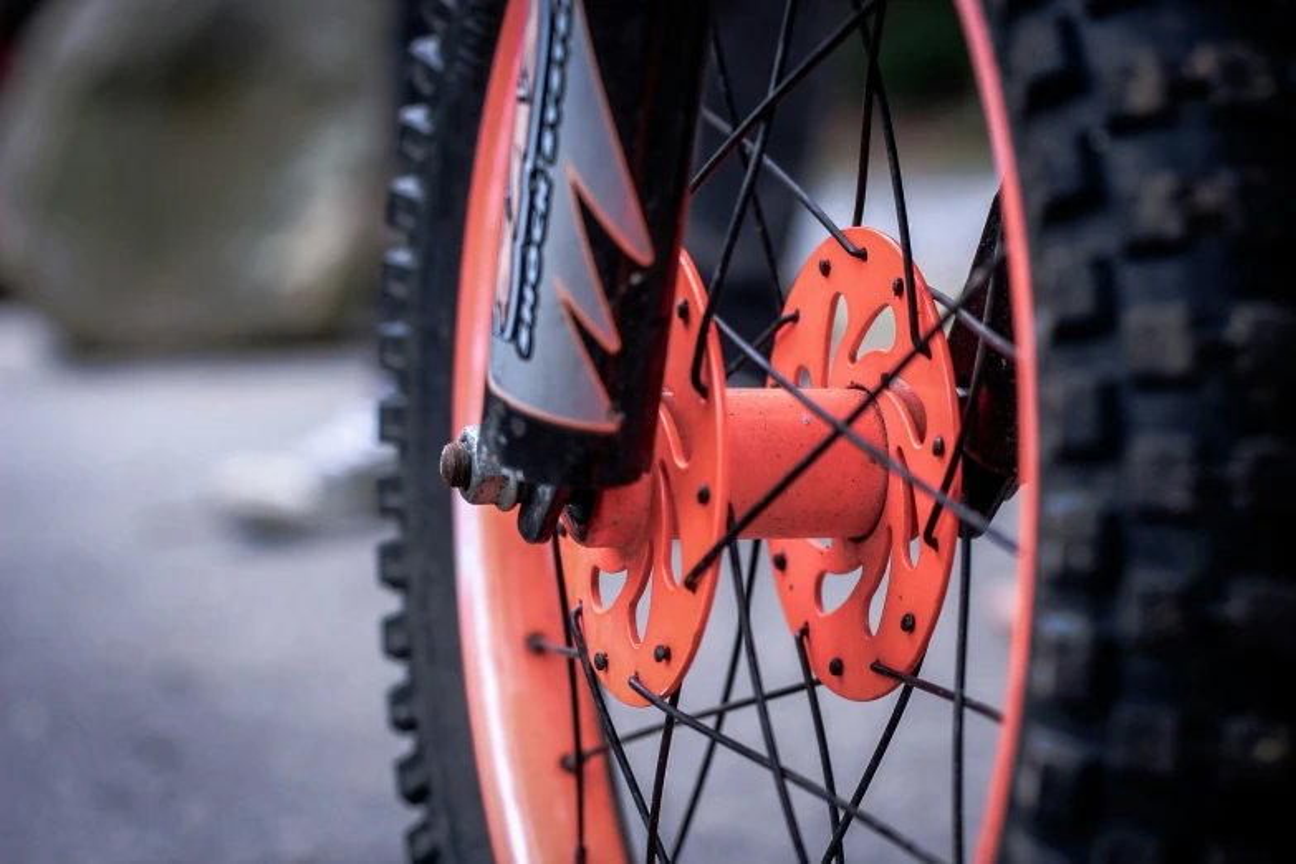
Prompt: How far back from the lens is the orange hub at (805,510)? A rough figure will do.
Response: 17 inches.

